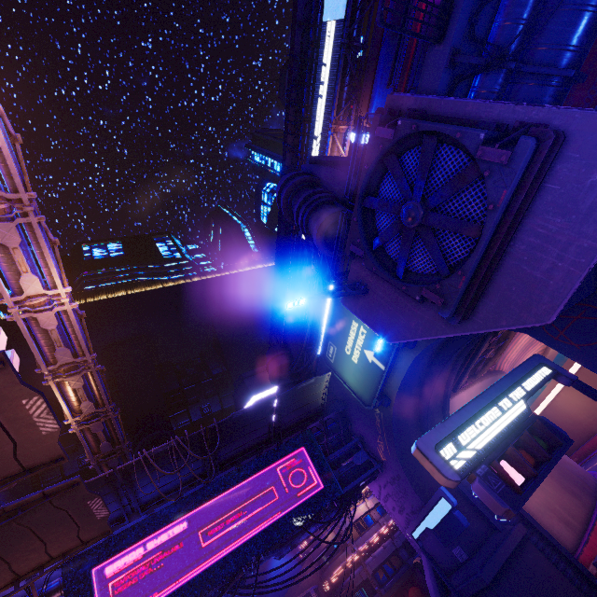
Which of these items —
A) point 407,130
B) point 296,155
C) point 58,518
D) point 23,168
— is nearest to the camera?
point 407,130

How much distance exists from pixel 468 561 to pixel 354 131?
82.0 m

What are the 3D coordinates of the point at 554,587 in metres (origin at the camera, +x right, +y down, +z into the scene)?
(13.14, 14.82, 15.32)

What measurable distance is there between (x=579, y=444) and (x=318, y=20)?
71267 millimetres

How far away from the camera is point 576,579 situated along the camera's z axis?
16.0 metres

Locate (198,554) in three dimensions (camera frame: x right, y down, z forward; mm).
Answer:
(-5136, 13115, 15289)

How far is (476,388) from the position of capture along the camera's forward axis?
24500 mm

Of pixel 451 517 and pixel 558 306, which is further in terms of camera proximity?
pixel 451 517

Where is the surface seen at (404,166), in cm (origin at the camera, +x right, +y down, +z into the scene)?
(285, -355, 803)

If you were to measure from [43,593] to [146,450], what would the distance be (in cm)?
4713

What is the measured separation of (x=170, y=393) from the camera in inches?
2916

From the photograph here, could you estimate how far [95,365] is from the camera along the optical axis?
65.4 ft

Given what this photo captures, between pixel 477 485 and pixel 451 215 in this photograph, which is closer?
pixel 477 485

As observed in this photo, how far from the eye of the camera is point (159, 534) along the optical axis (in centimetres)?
1536

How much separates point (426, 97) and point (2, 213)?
57.9 ft

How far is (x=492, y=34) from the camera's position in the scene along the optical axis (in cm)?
742

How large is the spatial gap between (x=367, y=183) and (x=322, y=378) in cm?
1393

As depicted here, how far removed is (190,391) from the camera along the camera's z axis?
76.1 meters

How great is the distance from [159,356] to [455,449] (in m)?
85.2

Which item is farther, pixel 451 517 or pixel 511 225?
pixel 451 517

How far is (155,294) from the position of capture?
79375mm

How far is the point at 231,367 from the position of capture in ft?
262

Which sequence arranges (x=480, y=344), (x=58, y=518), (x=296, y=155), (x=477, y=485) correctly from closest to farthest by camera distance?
(x=477, y=485) → (x=58, y=518) → (x=480, y=344) → (x=296, y=155)
